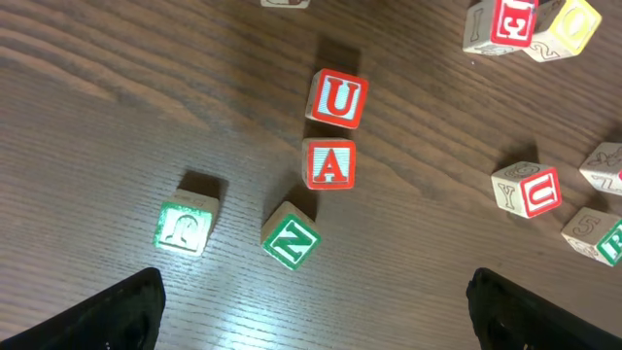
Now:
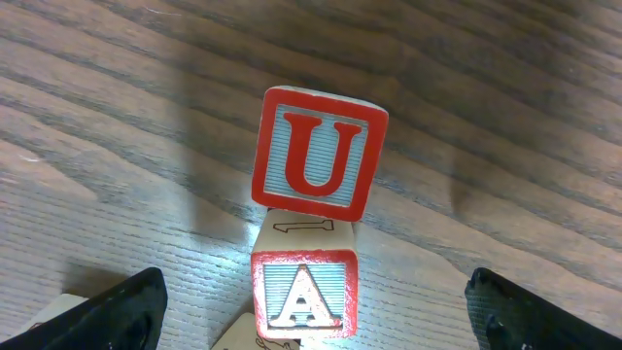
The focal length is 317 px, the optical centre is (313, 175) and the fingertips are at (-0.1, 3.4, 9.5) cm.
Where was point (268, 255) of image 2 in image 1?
[317, 143]
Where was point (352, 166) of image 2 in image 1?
[354, 102]
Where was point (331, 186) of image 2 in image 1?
[346, 110]
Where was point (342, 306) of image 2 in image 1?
[347, 171]
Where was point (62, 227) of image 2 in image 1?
[186, 146]
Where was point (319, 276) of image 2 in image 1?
[337, 155]
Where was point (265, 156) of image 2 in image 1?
[319, 96]
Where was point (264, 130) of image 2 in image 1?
[319, 86]
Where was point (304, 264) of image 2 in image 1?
[332, 148]
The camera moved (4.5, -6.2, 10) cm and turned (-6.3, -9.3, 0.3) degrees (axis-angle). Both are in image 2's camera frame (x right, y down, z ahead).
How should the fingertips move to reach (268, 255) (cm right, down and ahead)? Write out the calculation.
In image 1: (317, 143)
Lens distortion: small
With the camera's turn undone = (317, 143) rotated by (6.3, 9.3, -0.3) degrees = (369, 106)
Parallax in y = 106 - 255 = -149 px
Pixels from centre = 106 - 175 = -69 px
Depth = (focal length * move down - pixels from centre * move ahead) / parallax = (317 * (-6.2) - (-69) * 10) / (-149) = (-1965.4 - (-690)) / (-149) = -1275.4 / (-149) = 8.6 cm
Right of the camera = (x - centre x) * depth / focal length = (268 - 313) * 8.6 / 317 = -1.2 cm
Down from the camera = (y - centre y) * depth / focal length = (255 - 175) * 8.6 / 317 = 2.2 cm
Offset = (right, down, depth) - fingertips = (-1.2, 2.2, 8.6) - (-0.1, 3.4, 9.5) = (-1.1, -1.2, -0.9) cm
Between the fingers? maybe
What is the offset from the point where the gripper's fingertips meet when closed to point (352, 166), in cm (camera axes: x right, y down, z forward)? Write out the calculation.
In image 1: (354, 102)
Lens distortion: small
With the camera's turn undone = (354, 102) rotated by (6.3, 9.3, -0.3) degrees = (410, 60)
Parallax in y = 60 - 166 = -106 px
Pixels from centre = 60 - 175 = -115 px
Depth = (focal length * move down - pixels from centre * move ahead) / parallax = (317 * (-6.2) - (-115) * 10) / (-106) = (-1965.4 - (-1150)) / (-106) = -815.4 / (-106) = 7.7 cm
Right of the camera = (x - centre x) * depth / focal length = (352 - 313) * 7.7 / 317 = 0.9 cm
Down from the camera = (y - centre y) * depth / focal length = (166 - 175) * 7.7 / 317 = -0.2 cm
Offset = (right, down, depth) - fingertips = (0.9, -0.2, 7.7) - (-0.1, 3.4, 9.5) = (1.0, -3.6, -1.8) cm
Between the fingers? no
